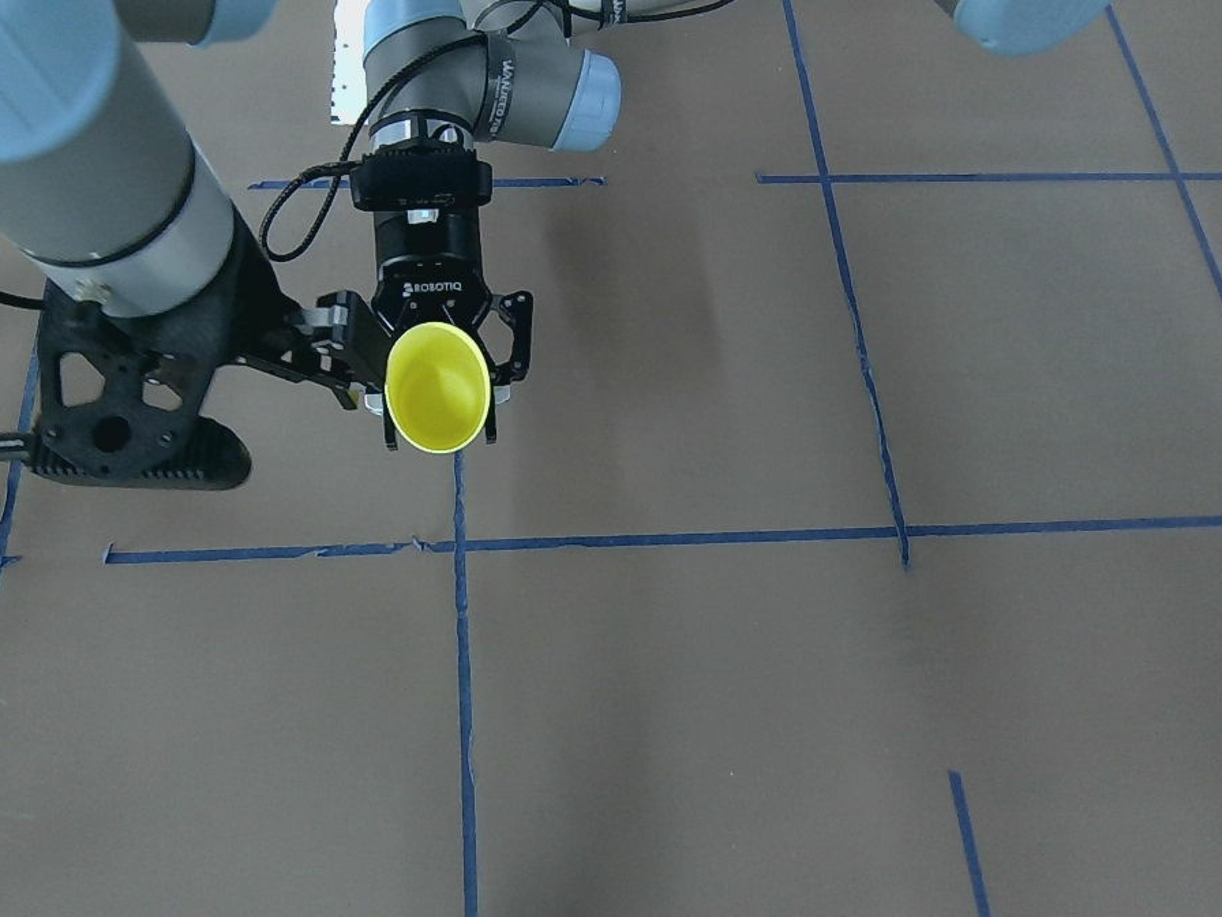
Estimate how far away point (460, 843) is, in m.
0.734
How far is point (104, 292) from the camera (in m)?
0.345
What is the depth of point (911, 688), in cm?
80.1
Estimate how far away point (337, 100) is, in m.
1.024
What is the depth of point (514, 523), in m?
0.843
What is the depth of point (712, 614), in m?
0.819
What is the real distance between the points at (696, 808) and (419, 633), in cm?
26.6
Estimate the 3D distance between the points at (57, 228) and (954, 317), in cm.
88.4
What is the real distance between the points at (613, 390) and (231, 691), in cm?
43.2
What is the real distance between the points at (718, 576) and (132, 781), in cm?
51.2
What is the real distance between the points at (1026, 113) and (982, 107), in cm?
5.1
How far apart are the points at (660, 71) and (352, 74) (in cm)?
34.6
